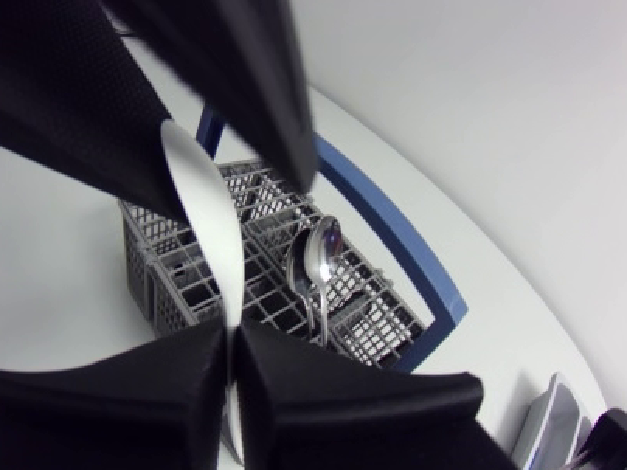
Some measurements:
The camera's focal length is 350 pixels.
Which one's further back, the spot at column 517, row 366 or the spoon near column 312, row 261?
spot at column 517, row 366
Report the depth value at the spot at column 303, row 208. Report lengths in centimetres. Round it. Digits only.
31
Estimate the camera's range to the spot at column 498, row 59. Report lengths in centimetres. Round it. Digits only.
51
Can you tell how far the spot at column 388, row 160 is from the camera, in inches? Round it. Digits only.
27
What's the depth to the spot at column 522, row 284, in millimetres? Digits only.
581
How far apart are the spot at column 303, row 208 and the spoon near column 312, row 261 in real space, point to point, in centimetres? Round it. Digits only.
10
